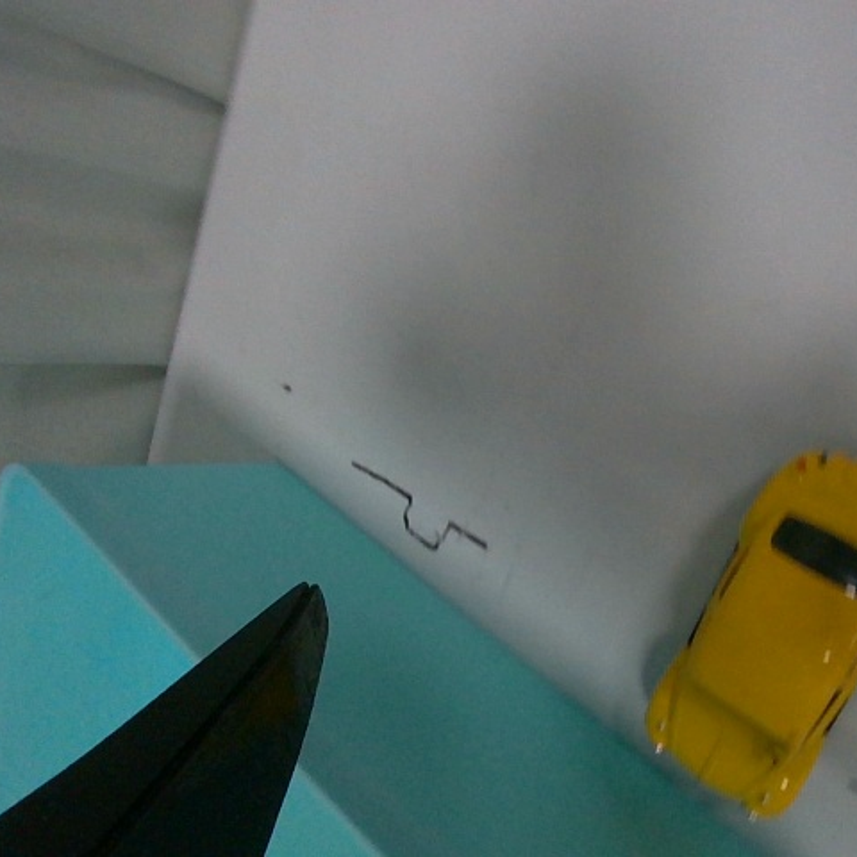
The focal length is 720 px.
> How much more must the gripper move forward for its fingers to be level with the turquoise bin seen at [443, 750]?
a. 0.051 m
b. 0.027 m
a
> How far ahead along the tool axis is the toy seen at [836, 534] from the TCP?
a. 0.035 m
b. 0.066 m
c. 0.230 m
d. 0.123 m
b
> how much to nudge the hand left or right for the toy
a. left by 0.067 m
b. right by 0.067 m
b
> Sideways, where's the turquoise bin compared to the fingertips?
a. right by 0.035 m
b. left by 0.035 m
b
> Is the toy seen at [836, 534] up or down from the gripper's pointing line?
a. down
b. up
a
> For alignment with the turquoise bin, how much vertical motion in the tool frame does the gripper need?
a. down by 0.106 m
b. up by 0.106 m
a
